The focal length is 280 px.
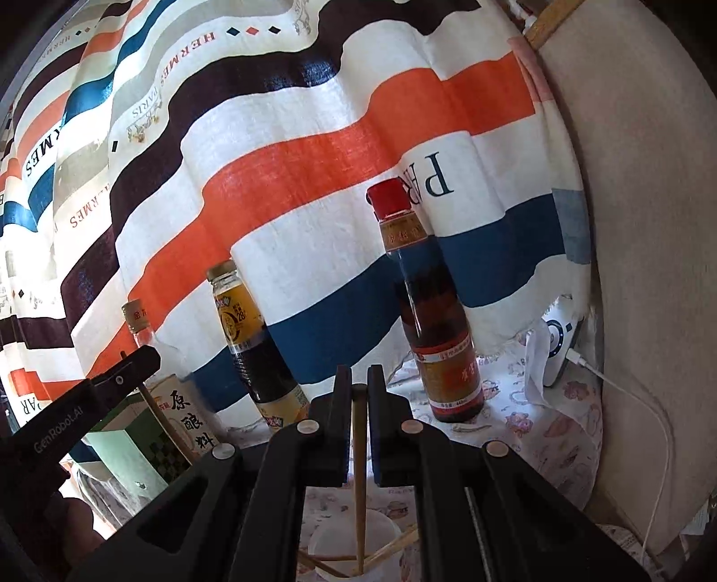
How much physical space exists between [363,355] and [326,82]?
0.961ft

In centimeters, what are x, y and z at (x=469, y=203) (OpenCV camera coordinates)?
(8.4, -7.5, 18.9)

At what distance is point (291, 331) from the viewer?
0.749 feet

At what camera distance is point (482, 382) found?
0.311 m

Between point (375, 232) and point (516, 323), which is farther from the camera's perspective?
point (375, 232)

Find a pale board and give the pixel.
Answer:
(636,224)

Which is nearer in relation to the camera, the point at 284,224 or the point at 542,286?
the point at 284,224

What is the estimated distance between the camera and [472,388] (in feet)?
0.844

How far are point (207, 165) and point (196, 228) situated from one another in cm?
8.8

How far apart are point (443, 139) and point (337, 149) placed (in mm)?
115

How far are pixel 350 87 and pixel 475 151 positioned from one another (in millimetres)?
146

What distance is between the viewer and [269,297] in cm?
22.2

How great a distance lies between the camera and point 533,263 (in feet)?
0.737

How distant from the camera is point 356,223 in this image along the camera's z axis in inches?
10.04

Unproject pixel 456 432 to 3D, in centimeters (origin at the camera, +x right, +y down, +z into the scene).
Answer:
(10.1, 13.5, 24.9)

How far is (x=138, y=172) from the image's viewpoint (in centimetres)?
22.4

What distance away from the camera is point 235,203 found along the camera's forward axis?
7.89 inches

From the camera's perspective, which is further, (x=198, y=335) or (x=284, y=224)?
(x=198, y=335)
